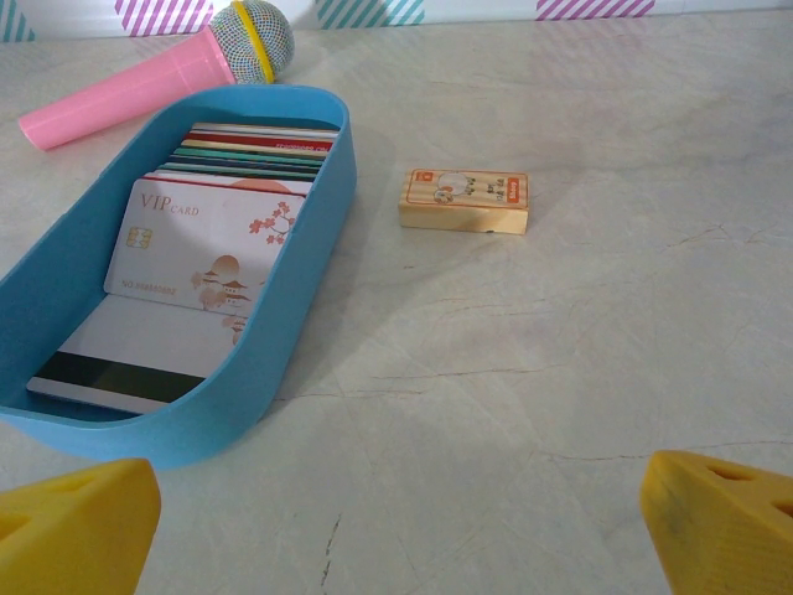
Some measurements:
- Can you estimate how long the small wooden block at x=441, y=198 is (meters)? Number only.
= 0.060
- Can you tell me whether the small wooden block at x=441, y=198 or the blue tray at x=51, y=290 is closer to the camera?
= blue tray
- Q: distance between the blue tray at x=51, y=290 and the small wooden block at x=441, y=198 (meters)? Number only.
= 0.171
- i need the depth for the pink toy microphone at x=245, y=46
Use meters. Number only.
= 0.310
